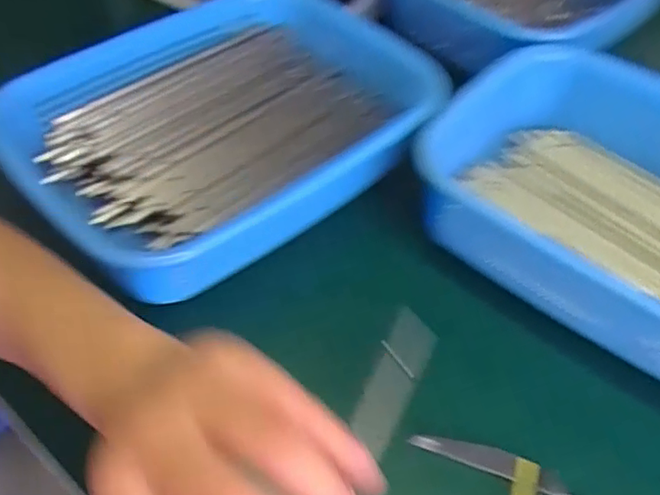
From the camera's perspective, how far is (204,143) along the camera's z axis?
430 mm

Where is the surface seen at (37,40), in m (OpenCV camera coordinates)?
(-0.335, -0.236, 0.657)

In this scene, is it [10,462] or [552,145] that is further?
[10,462]

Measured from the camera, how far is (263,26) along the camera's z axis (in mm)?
481

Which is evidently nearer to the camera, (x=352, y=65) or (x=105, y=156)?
(x=105, y=156)

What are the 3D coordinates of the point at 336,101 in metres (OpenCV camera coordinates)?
(0.004, -0.115, 0.469)

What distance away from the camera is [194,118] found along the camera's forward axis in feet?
1.42

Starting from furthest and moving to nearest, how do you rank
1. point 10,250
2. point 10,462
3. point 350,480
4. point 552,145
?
point 10,462 → point 552,145 → point 10,250 → point 350,480

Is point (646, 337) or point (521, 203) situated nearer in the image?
point (646, 337)

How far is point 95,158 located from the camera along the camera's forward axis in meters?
0.40

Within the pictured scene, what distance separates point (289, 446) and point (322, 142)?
0.963 feet

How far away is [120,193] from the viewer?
389 mm

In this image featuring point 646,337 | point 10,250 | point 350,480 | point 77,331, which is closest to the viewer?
point 350,480

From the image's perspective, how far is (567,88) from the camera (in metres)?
0.46

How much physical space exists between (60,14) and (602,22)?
1.732ft

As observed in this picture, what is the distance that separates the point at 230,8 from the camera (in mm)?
467

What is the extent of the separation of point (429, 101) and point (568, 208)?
5.24 inches

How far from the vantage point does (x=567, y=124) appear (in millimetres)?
483

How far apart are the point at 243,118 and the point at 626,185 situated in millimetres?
298

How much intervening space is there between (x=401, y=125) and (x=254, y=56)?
148 millimetres

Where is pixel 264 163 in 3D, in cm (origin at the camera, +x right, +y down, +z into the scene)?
(-4.7, -5.9, 41.6)

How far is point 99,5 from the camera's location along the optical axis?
23.28 inches

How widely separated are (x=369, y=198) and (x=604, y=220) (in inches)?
6.78
